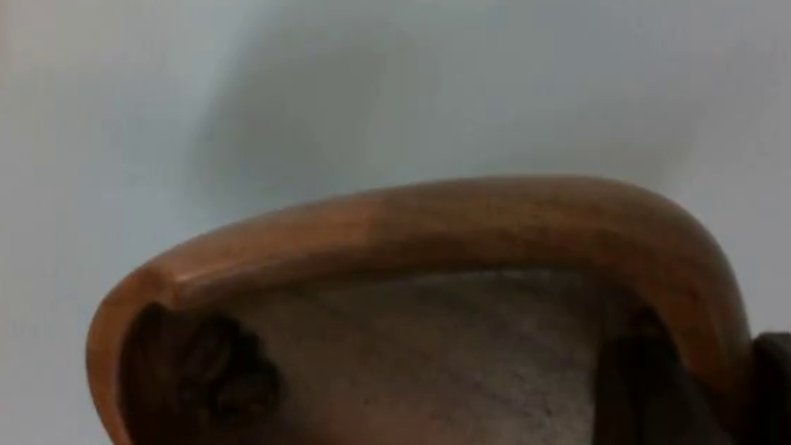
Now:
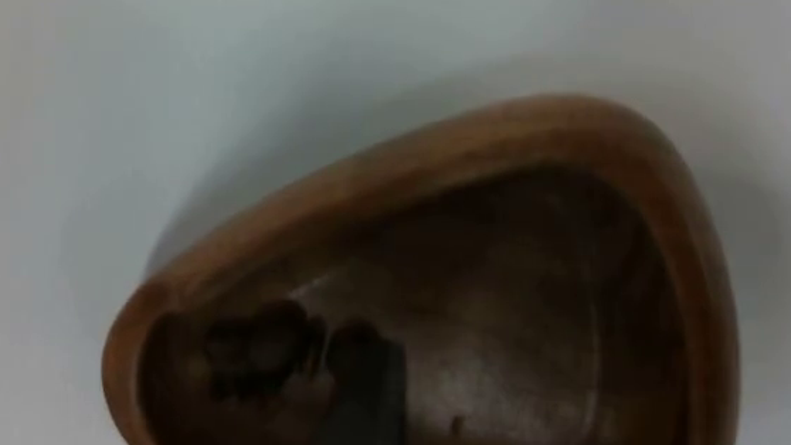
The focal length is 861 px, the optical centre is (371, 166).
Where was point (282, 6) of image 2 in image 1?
[341, 85]
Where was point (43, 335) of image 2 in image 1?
hidden
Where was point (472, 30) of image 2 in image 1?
[487, 115]
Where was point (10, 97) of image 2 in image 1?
[123, 138]
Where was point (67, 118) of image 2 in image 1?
[167, 158]
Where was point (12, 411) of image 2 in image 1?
hidden
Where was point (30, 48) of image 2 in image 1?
[141, 103]
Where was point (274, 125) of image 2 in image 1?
[328, 175]
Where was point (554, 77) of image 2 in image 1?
[547, 155]
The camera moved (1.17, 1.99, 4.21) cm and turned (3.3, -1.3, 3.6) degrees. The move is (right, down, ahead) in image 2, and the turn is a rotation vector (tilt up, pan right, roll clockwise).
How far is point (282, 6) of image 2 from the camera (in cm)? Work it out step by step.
Same point in image 1: (341, 85)
Lens distortion: small
Corrected for the turn = (341, 85) rotated by (-3.3, 1.3, -3.6) degrees = (357, 136)
Disparity in y = 136 − 6 = 130 px
Pixels from centre = 136 − 166 = -30 px
Depth = (focal length × move down − pixels from centre × move ahead) ÷ disparity = (861 × 1.99 − (-30) × 4.21) ÷ 130 = (1713.39 − (-126.3)) ÷ 130 = 1839.69 ÷ 130 = 14.2 cm
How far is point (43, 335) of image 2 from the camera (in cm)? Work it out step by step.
Same point in image 1: hidden, so can't triangulate
Depth ≈ 15.3 cm
